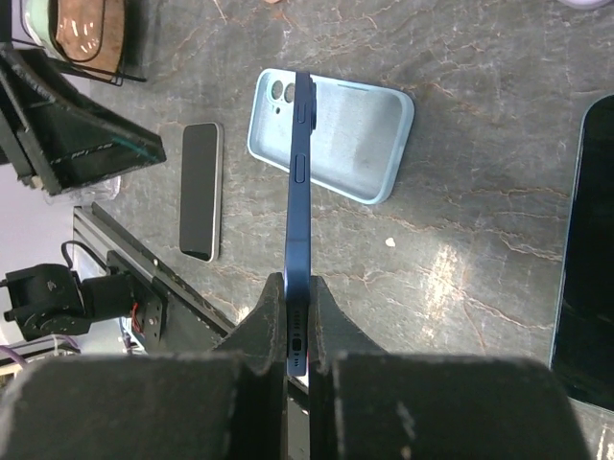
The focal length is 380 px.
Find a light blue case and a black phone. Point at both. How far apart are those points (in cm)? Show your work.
Light blue case: at (365, 134), depth ≈ 26.5 cm
Black phone: at (583, 278), depth ≈ 17.6 cm
Gap in the image plane ≈ 12.8 cm
Depth gap = 26.5 − 17.6 = 8.9 cm
Total distance = √(gap in the image plane² + depth gap²) = √(12.8² + 8.9²) = 15.6 cm
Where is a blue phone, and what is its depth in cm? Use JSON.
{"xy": [301, 163], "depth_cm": 14.0}
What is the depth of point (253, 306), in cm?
36.7
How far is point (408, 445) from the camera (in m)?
0.030
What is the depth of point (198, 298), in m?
0.448
